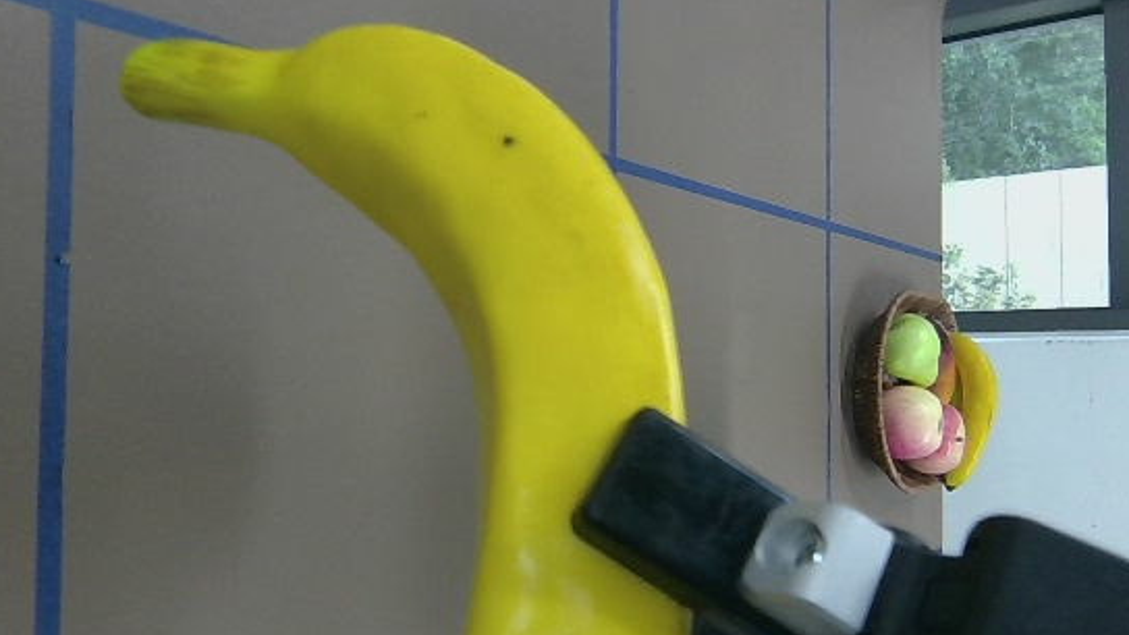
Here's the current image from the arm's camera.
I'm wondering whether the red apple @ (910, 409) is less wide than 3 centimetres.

no

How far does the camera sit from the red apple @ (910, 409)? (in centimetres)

Roughly 103 centimetres.

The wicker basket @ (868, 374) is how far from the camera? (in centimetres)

Around 104 centimetres.

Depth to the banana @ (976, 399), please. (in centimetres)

Approximately 115 centimetres.

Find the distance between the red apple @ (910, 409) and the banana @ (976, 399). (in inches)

Best guess: 7 inches.

